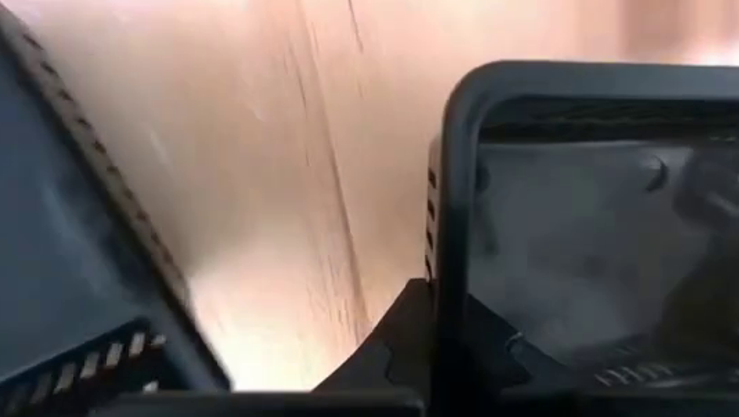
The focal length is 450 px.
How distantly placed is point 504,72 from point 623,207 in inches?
3.70

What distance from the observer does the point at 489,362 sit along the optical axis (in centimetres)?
6.4

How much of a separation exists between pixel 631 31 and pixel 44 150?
0.643 feet

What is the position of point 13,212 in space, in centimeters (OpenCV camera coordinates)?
(-10.1, 0.1, 13.2)

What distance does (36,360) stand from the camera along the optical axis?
5.64 inches

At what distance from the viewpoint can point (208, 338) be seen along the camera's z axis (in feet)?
0.510

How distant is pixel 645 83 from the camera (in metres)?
0.078

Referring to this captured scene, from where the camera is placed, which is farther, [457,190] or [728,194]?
[728,194]

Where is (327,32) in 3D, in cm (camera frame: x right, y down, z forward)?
(-1.3, -5.3, 13.8)

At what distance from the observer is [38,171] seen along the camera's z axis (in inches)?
5.15

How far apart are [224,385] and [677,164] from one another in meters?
0.170

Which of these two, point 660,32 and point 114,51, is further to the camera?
point 660,32

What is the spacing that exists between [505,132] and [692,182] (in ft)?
0.234

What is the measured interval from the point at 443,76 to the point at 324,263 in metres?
0.075

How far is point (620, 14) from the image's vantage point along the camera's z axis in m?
0.159

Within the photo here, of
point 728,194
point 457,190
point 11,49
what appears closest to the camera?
point 457,190

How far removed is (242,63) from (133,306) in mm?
84

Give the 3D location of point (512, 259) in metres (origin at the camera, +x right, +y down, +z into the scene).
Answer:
(0.046, 0.016, 0.141)

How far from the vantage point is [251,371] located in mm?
162

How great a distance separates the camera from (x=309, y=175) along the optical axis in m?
0.149

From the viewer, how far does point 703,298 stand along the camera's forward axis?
0.511 ft

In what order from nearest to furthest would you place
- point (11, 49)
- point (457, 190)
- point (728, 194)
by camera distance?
point (457, 190)
point (11, 49)
point (728, 194)
